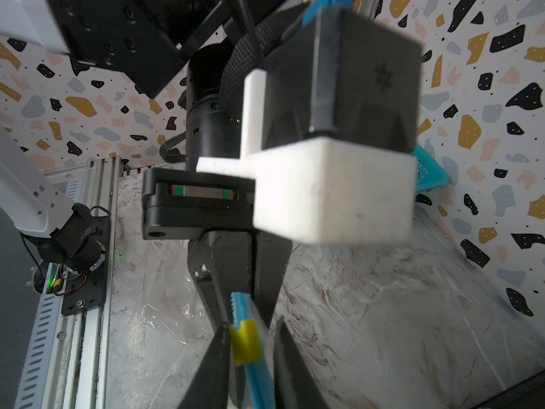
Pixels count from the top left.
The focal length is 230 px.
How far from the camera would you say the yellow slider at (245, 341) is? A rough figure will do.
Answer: 0.09 m.
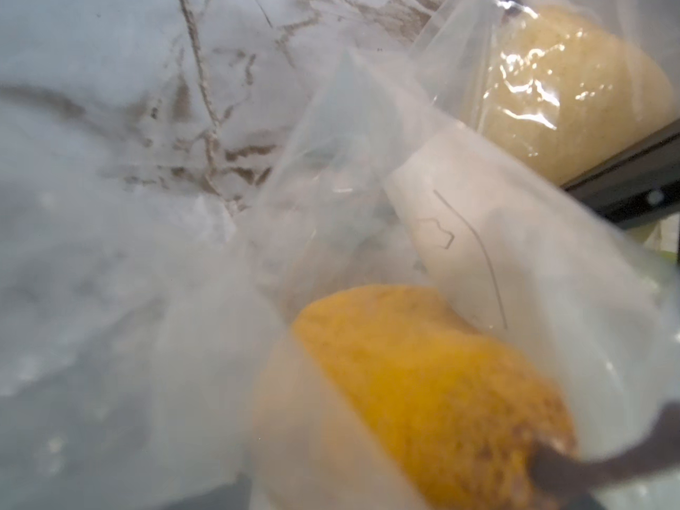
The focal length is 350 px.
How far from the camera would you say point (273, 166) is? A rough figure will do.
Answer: 0.12 m.
